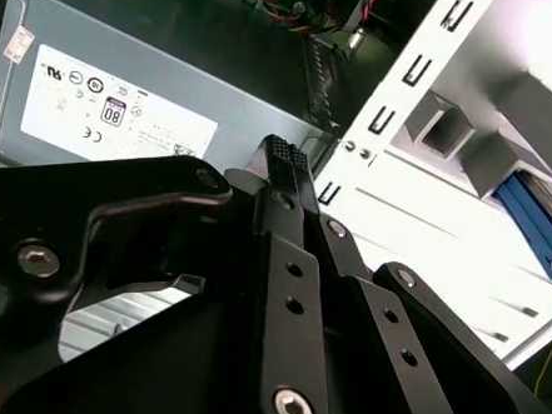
Q: Determine whether point (527, 106) is positioned at a distance of less than 150 mm from the camera. True or false?
A: False
Q: the depth at point (23, 212), in mm? Use a full sentence.
A: The image puts point (23, 212) at a depth of 77 mm.
Q: Say how far point (384, 115) is from point (527, 106). Give it in mm. Use a full sentence.
A: Taking depth into account, point (384, 115) and point (527, 106) are 194 mm apart.
Q: Camera distance of point (103, 156), in mm? Use a full sentence.
A: In camera coordinates, point (103, 156) has a depth of 217 mm.
Q: Which would the camera see as farther away: point (441, 275) or point (192, 399)? Use a full sentence.
A: Of point (441, 275) and point (192, 399), the camera is farther from point (441, 275).
